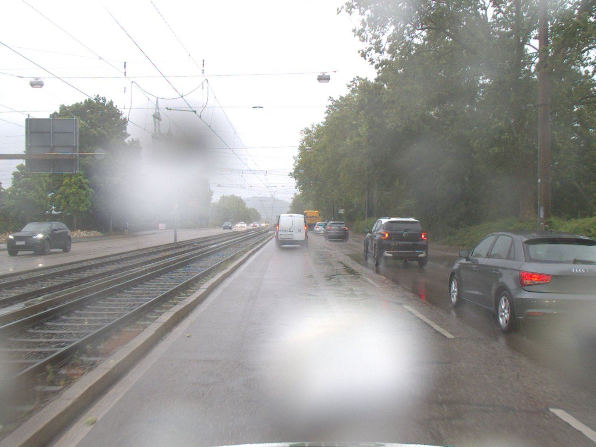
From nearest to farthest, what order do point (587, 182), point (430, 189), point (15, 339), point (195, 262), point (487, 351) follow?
point (487, 351) < point (15, 339) < point (195, 262) < point (587, 182) < point (430, 189)

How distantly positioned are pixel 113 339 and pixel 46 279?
11.2 meters

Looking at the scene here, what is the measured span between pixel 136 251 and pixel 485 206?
18997 millimetres

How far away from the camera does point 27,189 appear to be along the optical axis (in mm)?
52220

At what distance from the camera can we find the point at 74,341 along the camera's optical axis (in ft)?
27.5

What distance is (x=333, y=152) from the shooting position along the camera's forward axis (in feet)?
247

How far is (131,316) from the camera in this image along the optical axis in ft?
33.8

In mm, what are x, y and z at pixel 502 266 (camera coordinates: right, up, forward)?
(2655, -527, 7761)

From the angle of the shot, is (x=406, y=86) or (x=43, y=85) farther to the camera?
(x=43, y=85)

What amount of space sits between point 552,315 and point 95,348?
5.92 meters

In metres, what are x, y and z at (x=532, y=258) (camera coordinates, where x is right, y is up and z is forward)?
(3.05, -0.44, 7.80)

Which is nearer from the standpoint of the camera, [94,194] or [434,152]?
[434,152]

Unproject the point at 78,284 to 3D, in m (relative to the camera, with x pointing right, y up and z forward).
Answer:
(-5.84, -1.54, 16.12)

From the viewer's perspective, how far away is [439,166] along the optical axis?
37.3 meters

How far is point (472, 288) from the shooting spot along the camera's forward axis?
395 inches

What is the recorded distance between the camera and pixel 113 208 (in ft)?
233

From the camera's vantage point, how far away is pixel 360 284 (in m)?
14.1

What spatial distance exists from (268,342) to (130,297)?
21.7 ft

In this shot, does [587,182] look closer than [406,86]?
No

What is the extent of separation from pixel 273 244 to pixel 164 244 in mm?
11144

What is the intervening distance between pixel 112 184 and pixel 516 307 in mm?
66171

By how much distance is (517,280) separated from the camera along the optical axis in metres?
7.75

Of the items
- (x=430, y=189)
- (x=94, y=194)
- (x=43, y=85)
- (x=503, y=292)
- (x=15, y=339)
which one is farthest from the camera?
(x=94, y=194)
